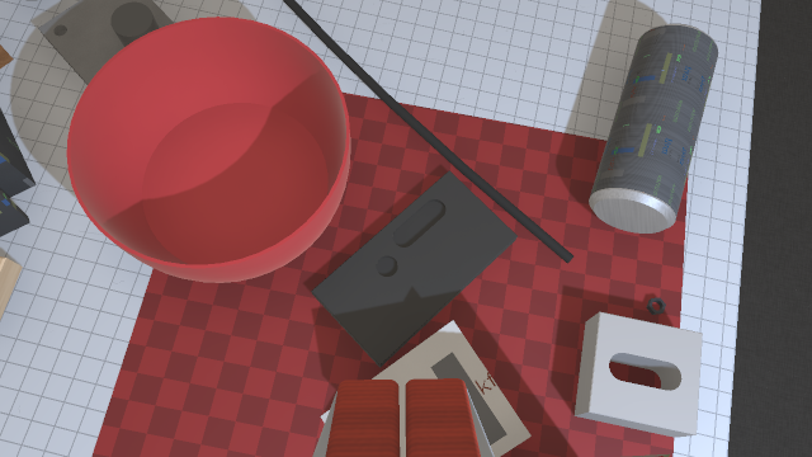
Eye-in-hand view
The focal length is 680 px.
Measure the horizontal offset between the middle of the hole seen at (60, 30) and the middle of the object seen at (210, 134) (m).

0.17

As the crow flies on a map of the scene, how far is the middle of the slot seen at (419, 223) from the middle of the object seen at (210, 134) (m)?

0.12

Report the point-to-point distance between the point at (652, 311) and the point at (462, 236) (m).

0.13

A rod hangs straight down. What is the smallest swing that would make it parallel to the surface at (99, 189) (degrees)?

9

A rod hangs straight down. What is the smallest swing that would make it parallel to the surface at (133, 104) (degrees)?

12

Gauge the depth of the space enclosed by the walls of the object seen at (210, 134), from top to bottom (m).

0.07

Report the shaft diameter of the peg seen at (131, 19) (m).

0.03

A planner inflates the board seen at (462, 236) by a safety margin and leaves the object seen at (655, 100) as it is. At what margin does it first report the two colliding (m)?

0.05

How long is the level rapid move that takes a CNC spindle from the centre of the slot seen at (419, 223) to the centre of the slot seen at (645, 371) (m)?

0.16

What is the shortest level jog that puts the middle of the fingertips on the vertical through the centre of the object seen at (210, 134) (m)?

0.20

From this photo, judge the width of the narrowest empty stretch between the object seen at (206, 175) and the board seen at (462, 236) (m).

0.02

